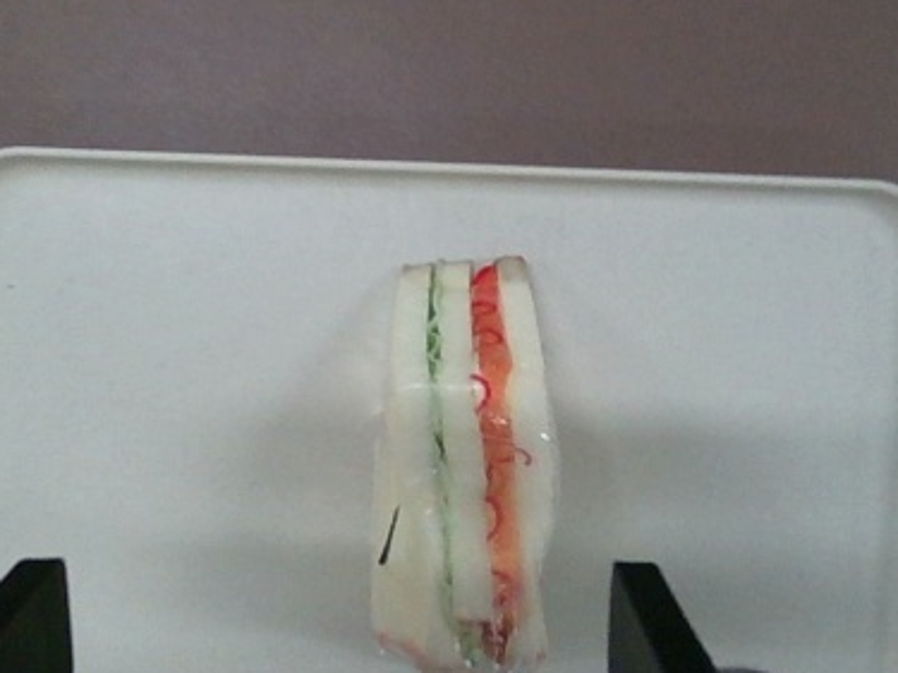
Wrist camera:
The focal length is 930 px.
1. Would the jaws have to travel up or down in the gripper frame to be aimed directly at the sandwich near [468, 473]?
Down.
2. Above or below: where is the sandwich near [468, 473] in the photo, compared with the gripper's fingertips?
Above.
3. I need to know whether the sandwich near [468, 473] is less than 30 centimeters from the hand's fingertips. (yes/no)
Yes.
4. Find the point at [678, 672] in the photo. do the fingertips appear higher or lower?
Higher.
